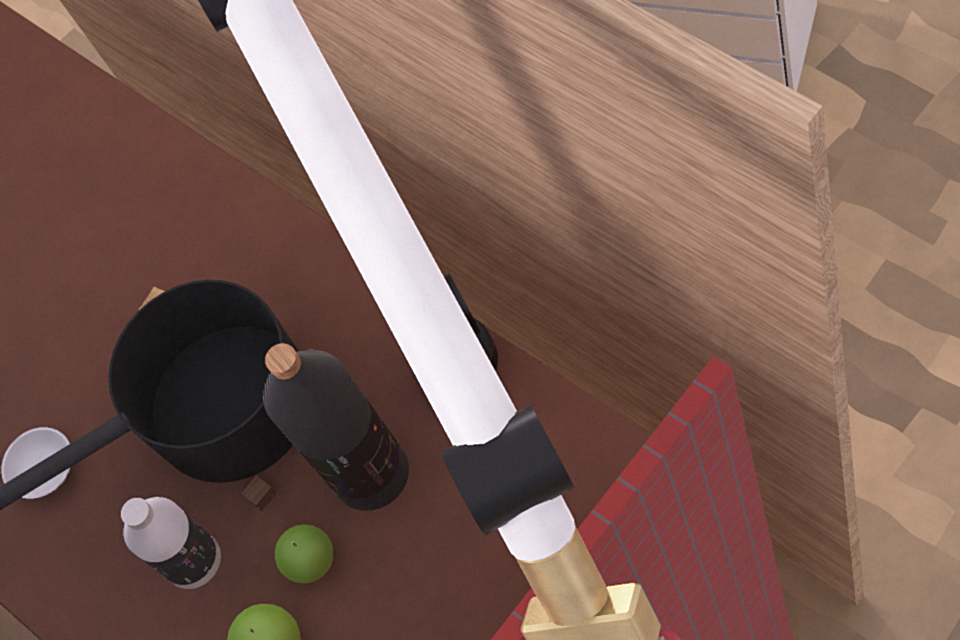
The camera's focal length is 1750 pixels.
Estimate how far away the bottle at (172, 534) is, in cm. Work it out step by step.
Real size ≈ 6.3 cm
Opposite edges: (148, 563), (189, 516)
Size in pixels = √((189 - 148)² + (563 - 516)²) = 62 px
Distance = focal length · real size / size in pixels = 1750 · 6.3 / 62 = 177.8 cm
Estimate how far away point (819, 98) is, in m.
2.946
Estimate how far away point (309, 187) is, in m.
2.744
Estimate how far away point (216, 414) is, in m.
1.987
